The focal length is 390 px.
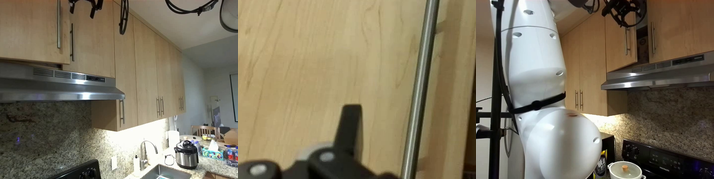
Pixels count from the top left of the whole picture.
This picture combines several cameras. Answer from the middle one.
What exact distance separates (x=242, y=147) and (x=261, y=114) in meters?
0.034

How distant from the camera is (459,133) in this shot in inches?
12.94

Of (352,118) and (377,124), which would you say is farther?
(377,124)

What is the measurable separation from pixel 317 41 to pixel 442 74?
12.9 cm

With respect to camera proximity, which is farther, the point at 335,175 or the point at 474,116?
the point at 474,116

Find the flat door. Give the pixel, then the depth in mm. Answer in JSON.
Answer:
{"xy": [267, 49], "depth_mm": 398}

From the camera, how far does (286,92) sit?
1.241 ft

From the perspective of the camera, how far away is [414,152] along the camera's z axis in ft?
0.990

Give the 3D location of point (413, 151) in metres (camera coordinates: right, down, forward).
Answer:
(0.045, 0.049, 0.302)

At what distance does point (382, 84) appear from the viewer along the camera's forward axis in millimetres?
357

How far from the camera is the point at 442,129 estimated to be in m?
0.332

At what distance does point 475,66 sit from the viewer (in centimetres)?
36.8

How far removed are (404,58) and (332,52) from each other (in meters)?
0.071

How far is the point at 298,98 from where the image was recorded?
1.223 feet

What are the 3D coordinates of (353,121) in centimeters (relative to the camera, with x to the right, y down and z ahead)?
(-0.1, 1.1, 13.9)

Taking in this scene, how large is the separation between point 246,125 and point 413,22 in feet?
0.613

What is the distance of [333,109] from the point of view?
1.185 feet
